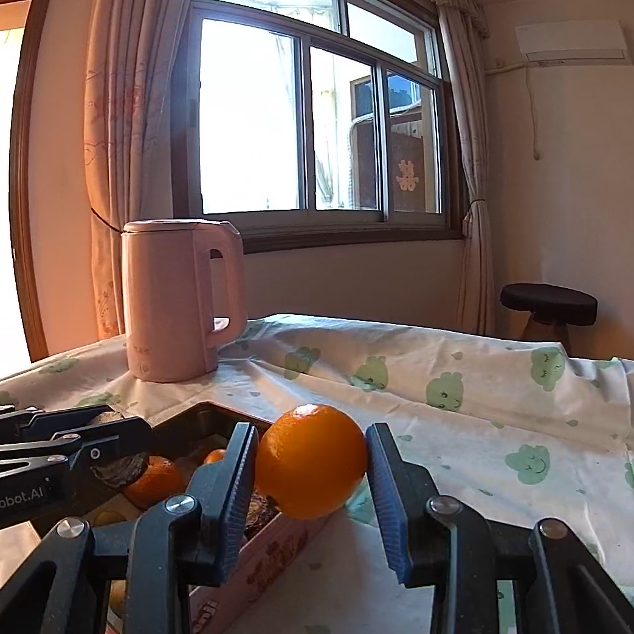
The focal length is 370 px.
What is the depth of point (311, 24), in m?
1.281
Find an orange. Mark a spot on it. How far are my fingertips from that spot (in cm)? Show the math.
Where the fingertips would meet: at (311, 439), depth: about 12.9 cm
Orange: at (312, 462), depth: about 10.5 cm
Forward = object depth - fingertip depth = 10.5 - 12.9 = -2.4 cm
Right of the fingertips: about 0.0 cm
Down from the fingertips: about 0.0 cm
Total distance = sqrt(forward^2 + right^2 + down^2) = sqrt((-2.4)^2 + 0.0^2 + 0.0^2) = 2.4 cm
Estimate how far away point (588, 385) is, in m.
0.314
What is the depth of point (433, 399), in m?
0.398
